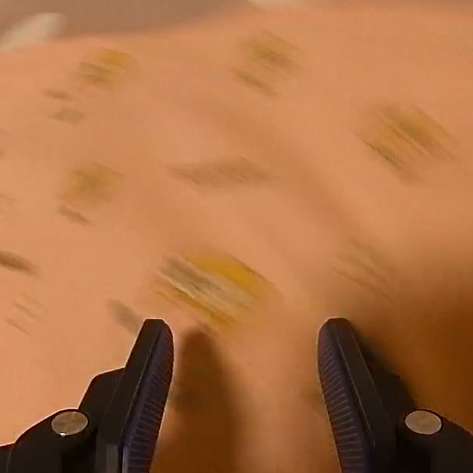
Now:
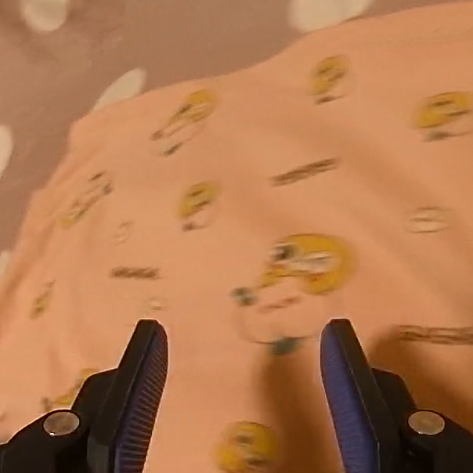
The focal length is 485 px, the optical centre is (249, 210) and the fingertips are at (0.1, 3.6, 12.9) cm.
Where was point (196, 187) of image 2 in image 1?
[92, 160]
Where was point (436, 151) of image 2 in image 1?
[381, 171]
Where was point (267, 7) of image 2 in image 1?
out of view
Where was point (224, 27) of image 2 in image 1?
out of view
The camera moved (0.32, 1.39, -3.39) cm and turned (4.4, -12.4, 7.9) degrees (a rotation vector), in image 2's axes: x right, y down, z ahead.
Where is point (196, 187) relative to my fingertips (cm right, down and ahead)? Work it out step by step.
Same point in image 1: (92, 160)
Lens distortion: small
With the camera's turn undone = (92, 160) rotated by (-4.4, 12.4, -7.9) degrees = (200, 213)
Disparity in y = 213 − 187 = 26 px
Pixels from centre = 213 − 210 = 3 px
Depth = (focal length × move down − pixels from centre × move ahead) / disparity = (485 × 1.39 − 3 × (-3.39)) / 26 = (674.15 − (-10.17)) / 26 = 684.32 / 26 = 26.3 cm
Right of the camera = (x − centre x) × depth / focal length = (196 − 249) × 26.3 / 485 = -2.9 cm
Down from the camera = (y − centre y) × depth / focal length = (187 − 210) × 26.3 / 485 = -1.2 cm
From the fingertips = (right, down, depth) − fingertips = (-2.9, -1.2, 26.3) − (0.1, 3.6, 12.9) = (-3.0, -4.8, 13.4) cm
Between the fingers? no
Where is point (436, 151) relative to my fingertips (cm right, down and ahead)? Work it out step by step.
Same point in image 1: (381, 171)
Lens distortion: too large to triangulate
Estimated depth ≈ 17.9 cm
Right of the camera ≈ 7.3 cm
Down from the camera ≈ -2.3 cm
From the fingertips = (right, down, depth) − fingertips = (7.3, -2.3, 17.9) − (0.1, 3.6, 12.9) = (7.2, -5.9, 5.0) cm
Between the fingers? no
